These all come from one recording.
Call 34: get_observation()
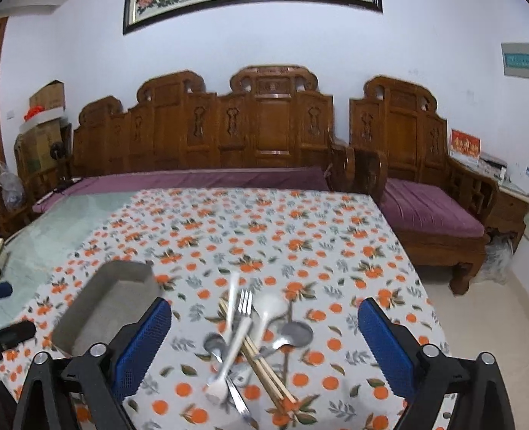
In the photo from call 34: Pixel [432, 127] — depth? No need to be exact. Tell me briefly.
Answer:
Maybe 1152 mm.
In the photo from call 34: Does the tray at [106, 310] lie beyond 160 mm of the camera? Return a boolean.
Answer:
true
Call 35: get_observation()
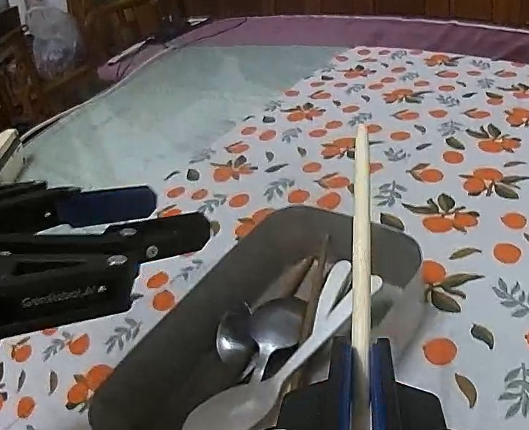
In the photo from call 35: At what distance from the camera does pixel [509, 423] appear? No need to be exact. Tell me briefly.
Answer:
It's 205 mm away.
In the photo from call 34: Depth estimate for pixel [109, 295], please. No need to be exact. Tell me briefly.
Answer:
The camera is 355 mm from pixel [109, 295].
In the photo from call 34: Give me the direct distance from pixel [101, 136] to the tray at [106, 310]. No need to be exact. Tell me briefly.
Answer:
roughly 1746 mm
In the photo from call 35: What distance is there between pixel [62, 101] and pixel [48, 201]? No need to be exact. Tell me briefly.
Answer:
Roughly 1752 mm.
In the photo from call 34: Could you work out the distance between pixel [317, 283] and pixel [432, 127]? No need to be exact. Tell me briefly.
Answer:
That's roughly 1424 mm.
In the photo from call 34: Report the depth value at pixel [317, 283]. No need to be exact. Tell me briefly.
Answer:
397 mm or so.
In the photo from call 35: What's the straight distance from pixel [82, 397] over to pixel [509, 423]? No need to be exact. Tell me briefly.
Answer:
Best guess: 295 mm.
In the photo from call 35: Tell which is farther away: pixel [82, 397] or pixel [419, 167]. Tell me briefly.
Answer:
It would be pixel [419, 167].
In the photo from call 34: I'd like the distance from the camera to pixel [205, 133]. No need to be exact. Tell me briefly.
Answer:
Somewhere near 1383 mm.
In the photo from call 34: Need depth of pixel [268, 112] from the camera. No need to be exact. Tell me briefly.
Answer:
About 1310 mm.
